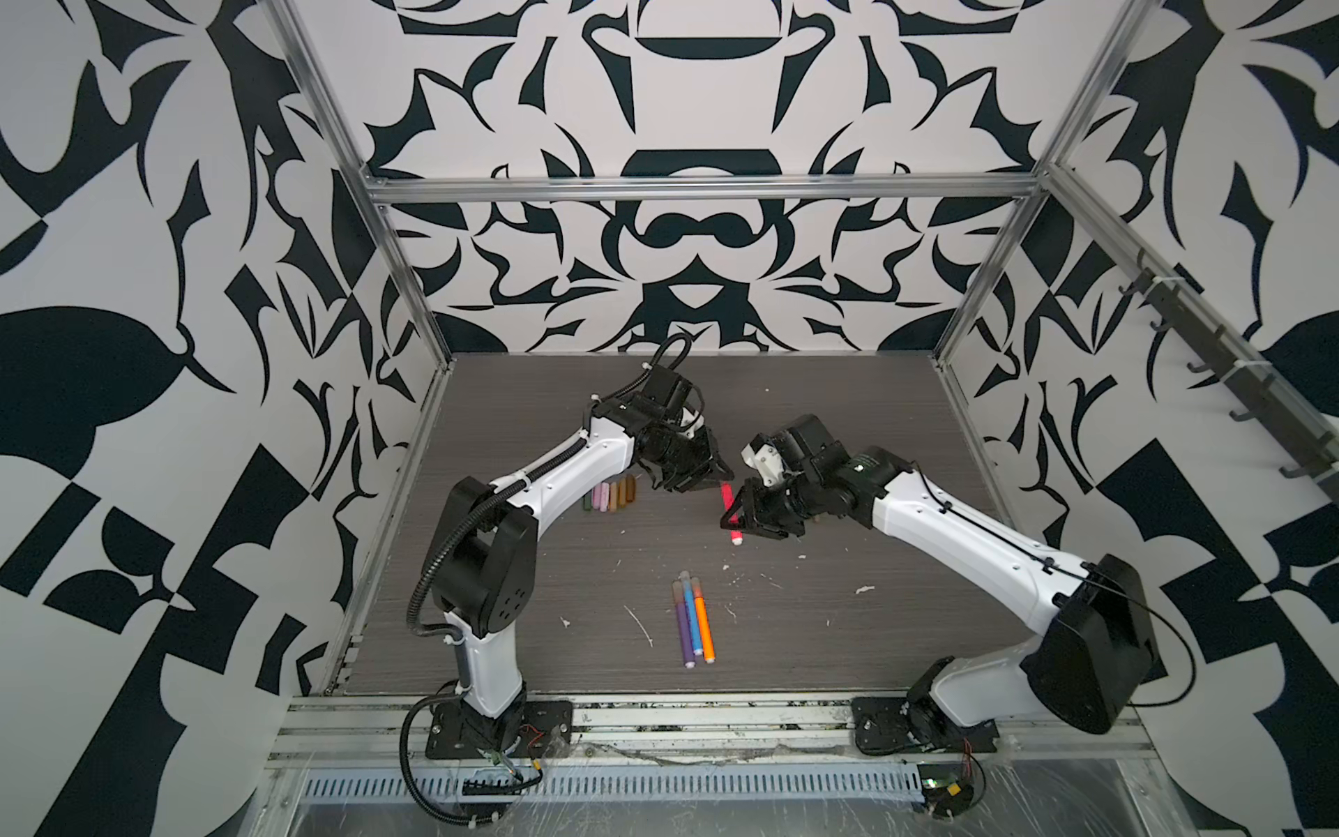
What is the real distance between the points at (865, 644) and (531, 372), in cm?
88.8
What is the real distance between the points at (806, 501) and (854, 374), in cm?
68.7
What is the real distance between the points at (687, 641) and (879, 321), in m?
0.82
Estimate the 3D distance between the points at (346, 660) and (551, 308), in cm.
75.2
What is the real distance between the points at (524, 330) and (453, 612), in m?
0.80
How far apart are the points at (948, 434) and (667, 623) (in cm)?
71.7
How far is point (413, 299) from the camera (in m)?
1.11
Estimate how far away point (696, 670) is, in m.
0.80
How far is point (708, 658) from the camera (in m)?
0.81
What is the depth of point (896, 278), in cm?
113.1
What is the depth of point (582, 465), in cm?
57.4
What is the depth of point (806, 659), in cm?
81.3
